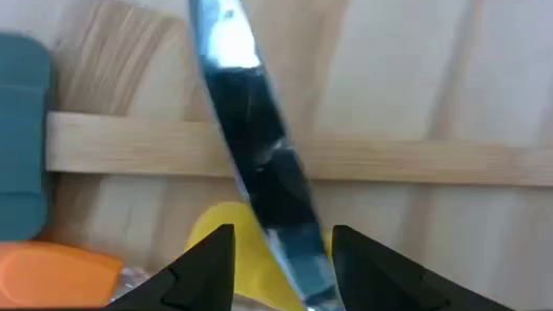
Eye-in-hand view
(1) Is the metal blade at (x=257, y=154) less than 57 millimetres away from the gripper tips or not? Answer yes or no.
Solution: yes
